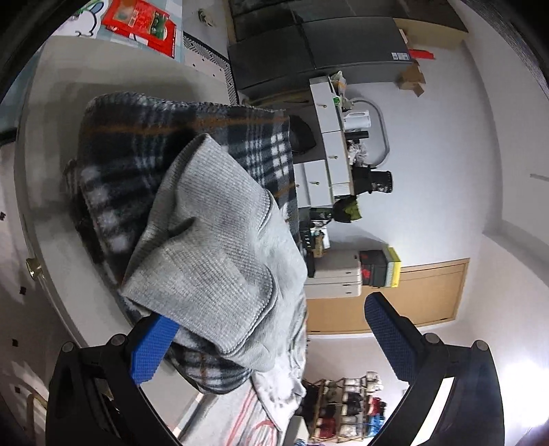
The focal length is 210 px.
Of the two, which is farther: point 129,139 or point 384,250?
point 384,250

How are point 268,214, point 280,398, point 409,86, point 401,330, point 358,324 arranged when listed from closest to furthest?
1. point 401,330
2. point 268,214
3. point 280,398
4. point 409,86
5. point 358,324

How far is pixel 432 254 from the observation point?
1753 millimetres

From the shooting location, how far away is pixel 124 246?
7.8 cm

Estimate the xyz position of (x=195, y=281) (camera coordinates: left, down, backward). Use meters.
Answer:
(0.036, 0.022, -0.092)

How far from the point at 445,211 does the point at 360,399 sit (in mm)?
1911

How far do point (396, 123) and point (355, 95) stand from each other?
438 millimetres

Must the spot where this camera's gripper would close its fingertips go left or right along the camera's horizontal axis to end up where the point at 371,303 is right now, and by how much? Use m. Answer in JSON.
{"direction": "right", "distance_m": 0.051}

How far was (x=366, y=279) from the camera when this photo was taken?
1.706 m

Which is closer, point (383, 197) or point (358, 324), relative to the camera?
point (383, 197)

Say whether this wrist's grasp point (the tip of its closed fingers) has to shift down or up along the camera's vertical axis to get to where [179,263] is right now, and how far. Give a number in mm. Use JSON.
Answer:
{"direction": "up", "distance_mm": 22}

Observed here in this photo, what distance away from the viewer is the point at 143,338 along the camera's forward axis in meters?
0.065

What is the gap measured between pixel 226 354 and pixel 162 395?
0.160 m

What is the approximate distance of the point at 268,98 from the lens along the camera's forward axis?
1428mm

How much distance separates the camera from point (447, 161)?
4.633ft

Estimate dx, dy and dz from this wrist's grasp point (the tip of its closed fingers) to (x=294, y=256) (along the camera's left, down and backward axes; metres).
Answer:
(-0.021, -0.013, -0.086)

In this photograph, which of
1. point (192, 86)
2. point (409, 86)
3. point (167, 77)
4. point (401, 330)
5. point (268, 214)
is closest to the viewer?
point (401, 330)

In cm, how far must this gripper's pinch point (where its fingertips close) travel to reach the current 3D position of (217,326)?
4.5

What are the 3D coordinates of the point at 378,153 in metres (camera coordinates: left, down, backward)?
(-0.910, -0.702, -1.583)

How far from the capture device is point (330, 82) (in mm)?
1141

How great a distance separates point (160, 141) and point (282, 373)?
2.182 ft

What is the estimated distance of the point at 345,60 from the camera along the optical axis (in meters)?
1.026

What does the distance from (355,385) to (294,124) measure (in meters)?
2.351

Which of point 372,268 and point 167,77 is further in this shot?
point 372,268

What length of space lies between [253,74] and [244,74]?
7.3 cm

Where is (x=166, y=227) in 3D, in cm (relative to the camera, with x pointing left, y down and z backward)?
(5.0, -0.3, -9.0)

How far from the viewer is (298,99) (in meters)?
1.605
